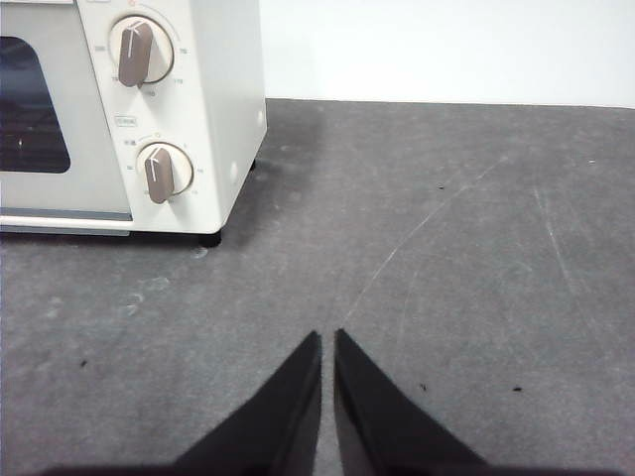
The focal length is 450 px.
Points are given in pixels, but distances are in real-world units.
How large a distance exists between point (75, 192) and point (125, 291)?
78 millimetres

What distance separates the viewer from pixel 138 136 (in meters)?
0.287

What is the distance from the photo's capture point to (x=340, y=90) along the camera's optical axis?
68.5 cm

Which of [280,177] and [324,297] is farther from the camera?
[280,177]

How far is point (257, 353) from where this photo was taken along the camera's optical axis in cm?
27.1

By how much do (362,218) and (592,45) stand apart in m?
0.470

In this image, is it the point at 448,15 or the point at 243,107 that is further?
the point at 448,15

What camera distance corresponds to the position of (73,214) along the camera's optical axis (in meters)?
0.329

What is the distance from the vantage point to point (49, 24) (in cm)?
25.4

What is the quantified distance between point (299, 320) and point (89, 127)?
0.604 ft

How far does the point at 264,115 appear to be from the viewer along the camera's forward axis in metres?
0.471

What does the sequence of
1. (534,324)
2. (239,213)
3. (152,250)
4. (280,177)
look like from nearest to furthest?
(534,324) < (152,250) < (239,213) < (280,177)

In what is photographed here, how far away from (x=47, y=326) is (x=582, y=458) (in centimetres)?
31.5

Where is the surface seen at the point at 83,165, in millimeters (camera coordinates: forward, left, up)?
(305, 164, 49)

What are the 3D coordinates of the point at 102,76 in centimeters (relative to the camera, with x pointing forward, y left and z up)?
(26.7, 13.2, 9.5)

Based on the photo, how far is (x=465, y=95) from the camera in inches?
26.61

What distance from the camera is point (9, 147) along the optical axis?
302 mm
